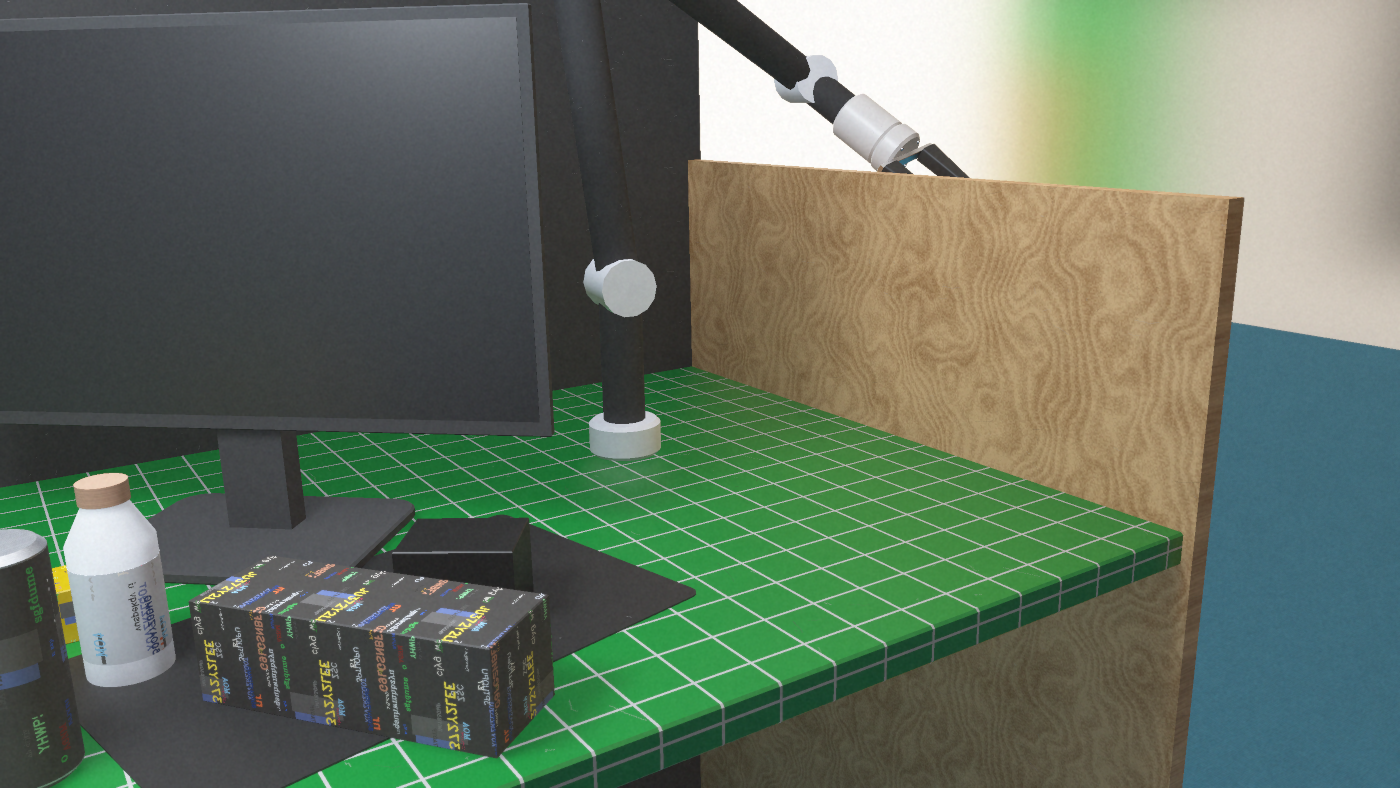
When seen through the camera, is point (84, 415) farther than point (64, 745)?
Yes

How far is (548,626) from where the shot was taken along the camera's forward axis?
669 mm

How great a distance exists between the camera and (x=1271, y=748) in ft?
5.963

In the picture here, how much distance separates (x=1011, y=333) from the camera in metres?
1.033

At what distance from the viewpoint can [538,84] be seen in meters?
1.298

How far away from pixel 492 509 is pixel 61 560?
1.124ft

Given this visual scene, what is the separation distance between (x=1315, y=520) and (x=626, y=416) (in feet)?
7.491

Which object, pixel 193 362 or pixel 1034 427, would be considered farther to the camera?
pixel 1034 427

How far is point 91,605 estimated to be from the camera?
691mm

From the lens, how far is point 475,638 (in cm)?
61.4

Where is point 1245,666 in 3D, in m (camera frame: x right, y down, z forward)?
(1.002, 0.501, 2.073)

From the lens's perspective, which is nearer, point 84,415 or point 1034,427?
point 84,415

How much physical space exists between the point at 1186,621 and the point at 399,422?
65.7 cm

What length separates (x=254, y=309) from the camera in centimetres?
87.2

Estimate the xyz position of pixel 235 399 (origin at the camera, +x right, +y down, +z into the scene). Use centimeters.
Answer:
(-36.8, 0.4, 89.4)

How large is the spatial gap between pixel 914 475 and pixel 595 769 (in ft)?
1.716

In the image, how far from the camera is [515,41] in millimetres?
792
